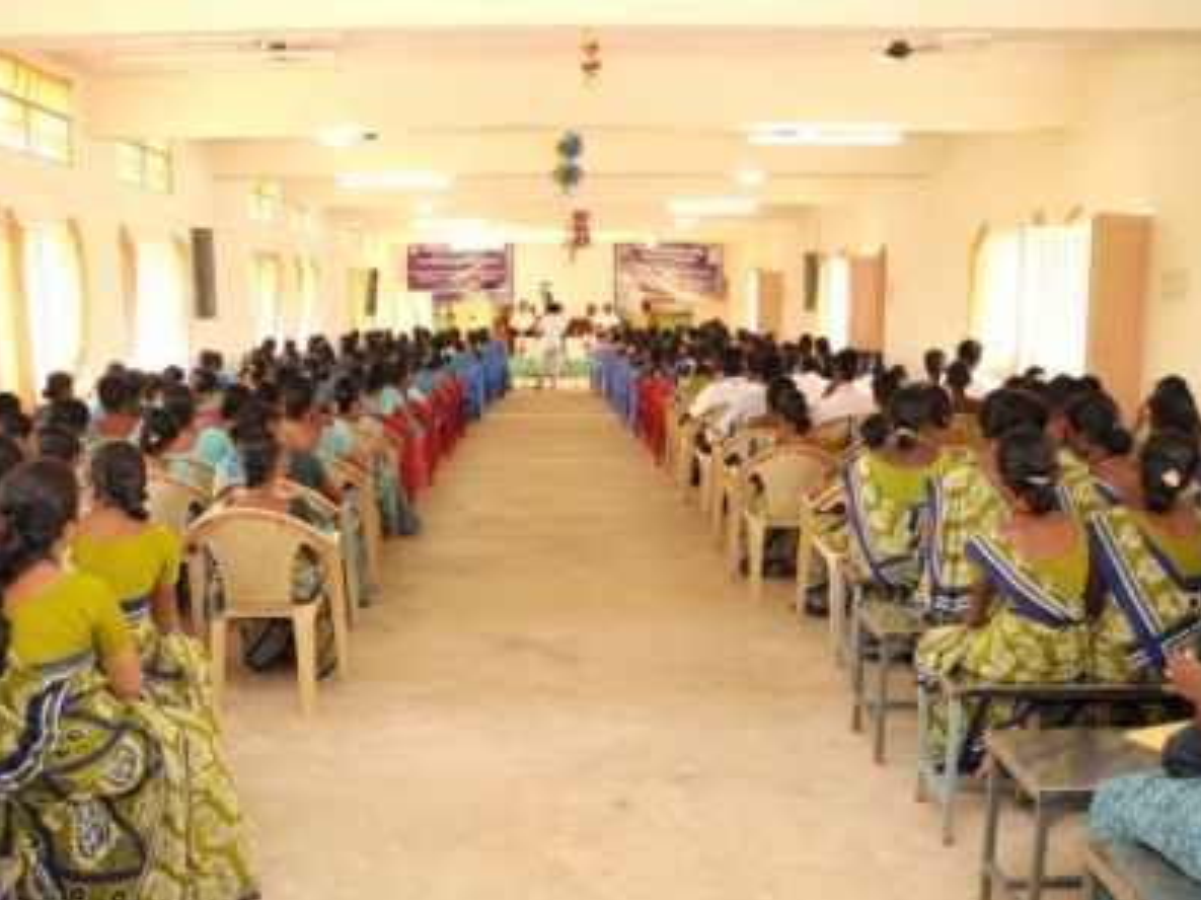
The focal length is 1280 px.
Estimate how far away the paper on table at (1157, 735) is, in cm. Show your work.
Edge pixels: (1123, 734), (1190, 723)
Actual size ≈ 15.1 cm
Size in the image = √((1190 − 1123)² + (734 − 723)²) = 68 px
Depth = focal length × actual size ÷ size in the image = 1280 × 15.1 ÷ 68 = 284.2 cm
